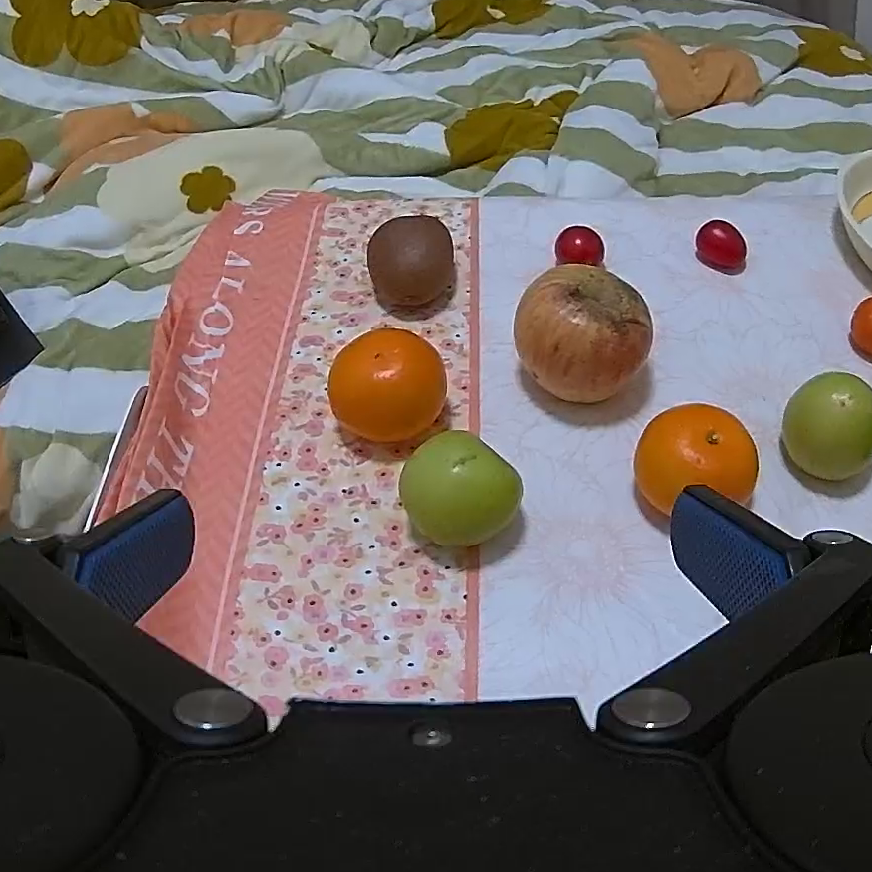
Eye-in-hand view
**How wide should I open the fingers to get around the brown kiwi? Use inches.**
2.0 inches.

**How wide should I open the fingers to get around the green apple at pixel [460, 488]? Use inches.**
2.0 inches.

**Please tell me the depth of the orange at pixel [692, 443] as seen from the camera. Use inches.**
12.4 inches.

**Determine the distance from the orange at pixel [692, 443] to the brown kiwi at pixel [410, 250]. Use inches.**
8.0 inches.

